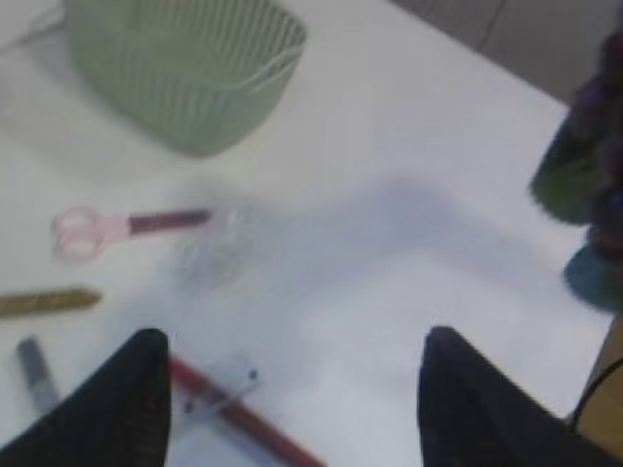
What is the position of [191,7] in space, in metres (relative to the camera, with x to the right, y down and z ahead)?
(-0.120, -0.226, 0.640)

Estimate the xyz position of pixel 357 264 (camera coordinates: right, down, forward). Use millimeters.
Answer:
(38, 25, 549)

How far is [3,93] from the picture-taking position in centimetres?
56.9

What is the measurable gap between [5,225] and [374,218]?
11.95 inches

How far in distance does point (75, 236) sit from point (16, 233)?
4.1cm

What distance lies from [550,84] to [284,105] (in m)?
0.670

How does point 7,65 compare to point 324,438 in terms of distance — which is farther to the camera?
point 7,65

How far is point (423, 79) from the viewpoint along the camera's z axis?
755 millimetres

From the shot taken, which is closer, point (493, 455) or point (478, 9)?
point (493, 455)

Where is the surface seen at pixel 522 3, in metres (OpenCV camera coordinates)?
(0.354, -0.387, 1.105)

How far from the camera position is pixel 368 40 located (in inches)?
30.57

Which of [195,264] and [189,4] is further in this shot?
[189,4]

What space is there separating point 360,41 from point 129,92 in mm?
321

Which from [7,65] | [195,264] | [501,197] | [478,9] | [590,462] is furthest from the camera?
[478,9]

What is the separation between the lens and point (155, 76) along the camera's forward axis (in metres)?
0.526

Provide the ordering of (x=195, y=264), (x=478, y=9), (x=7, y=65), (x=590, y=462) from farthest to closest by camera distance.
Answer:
1. (x=478, y=9)
2. (x=7, y=65)
3. (x=195, y=264)
4. (x=590, y=462)

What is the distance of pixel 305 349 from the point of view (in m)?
0.485

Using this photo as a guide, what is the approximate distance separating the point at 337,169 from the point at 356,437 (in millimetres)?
257

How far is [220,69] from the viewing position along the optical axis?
0.649m

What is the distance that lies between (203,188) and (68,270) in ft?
0.445

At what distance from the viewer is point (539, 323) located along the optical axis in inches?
22.04

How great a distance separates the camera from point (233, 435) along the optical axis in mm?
431

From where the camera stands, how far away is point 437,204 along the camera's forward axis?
62.2 cm
